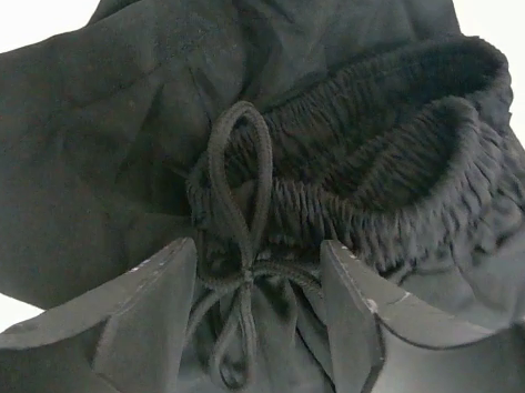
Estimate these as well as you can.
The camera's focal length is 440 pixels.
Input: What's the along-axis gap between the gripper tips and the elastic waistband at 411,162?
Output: 0.029 m
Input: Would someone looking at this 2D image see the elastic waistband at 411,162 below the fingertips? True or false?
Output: false
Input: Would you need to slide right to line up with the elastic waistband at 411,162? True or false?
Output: true
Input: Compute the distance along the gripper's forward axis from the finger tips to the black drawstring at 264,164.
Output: 0.027 m
